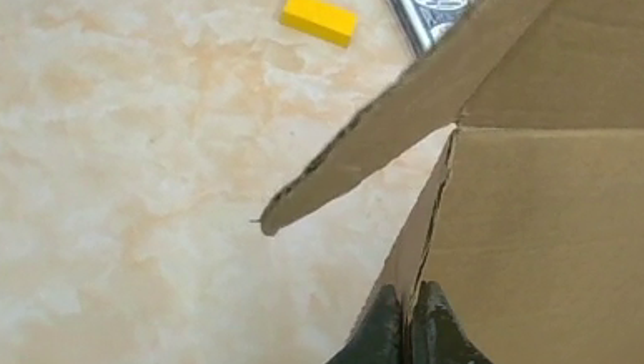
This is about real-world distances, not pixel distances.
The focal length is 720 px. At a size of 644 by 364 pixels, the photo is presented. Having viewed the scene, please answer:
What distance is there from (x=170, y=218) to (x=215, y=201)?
0.027 meters

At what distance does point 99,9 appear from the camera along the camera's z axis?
1.576 ft

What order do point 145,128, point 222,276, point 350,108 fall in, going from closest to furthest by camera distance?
point 222,276
point 145,128
point 350,108

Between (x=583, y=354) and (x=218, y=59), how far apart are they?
12.21 inches

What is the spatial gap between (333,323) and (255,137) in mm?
129

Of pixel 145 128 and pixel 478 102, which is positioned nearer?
pixel 478 102

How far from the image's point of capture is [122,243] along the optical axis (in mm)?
390

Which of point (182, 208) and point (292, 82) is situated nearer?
point (182, 208)

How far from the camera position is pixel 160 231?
1.312 ft

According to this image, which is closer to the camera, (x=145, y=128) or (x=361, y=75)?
(x=145, y=128)

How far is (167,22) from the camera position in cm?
48.8

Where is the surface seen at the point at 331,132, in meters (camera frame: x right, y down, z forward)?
(0.008, -0.032, 0.470)

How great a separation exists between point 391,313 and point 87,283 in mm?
281

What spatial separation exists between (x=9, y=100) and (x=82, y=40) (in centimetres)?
6.2

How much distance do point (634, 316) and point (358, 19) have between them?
0.345 m

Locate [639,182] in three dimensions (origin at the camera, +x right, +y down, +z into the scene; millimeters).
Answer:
(80, 0, 173)

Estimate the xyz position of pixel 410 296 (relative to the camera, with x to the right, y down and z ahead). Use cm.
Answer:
(1.7, 2.2, 13.9)

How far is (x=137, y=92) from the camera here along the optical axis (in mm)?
450

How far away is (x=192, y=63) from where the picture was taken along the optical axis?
0.474 meters

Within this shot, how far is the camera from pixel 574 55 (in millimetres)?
124

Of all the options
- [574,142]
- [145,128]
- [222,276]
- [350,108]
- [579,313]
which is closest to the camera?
[574,142]

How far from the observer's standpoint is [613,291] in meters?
0.226

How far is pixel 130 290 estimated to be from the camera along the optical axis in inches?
14.82
